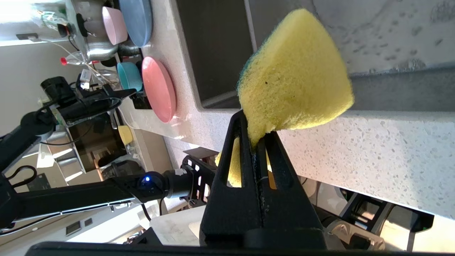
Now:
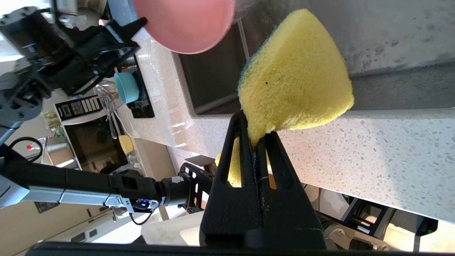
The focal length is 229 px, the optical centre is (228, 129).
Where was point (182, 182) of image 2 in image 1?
[185, 175]
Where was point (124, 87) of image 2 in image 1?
[127, 77]
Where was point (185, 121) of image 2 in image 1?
[191, 114]
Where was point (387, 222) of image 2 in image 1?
[384, 219]
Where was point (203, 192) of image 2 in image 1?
[206, 185]
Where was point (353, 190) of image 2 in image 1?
[367, 189]
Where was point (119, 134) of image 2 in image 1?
[119, 124]
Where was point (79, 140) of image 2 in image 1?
[78, 130]
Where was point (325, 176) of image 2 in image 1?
[339, 174]
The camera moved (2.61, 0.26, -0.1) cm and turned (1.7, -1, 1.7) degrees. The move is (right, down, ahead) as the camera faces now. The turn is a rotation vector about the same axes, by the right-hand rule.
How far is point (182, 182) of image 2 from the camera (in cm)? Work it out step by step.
Same point in image 1: (185, 175)
Lens distortion: small
With the camera's turn undone = (185, 175) rotated by (-1.7, 1, -1.7) degrees = (190, 183)
Shift in x = 190 - 182 = 8 px, too small to triangulate
Depth ≈ 71.7 cm
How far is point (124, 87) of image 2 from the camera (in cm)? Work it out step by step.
Same point in image 1: (127, 77)
Lens distortion: small
With the camera's turn undone = (127, 77) rotated by (-1.7, 1, -1.7) degrees = (131, 87)
Shift in x = 131 - 124 = 7 px, too small to triangulate
Depth ≈ 81.4 cm
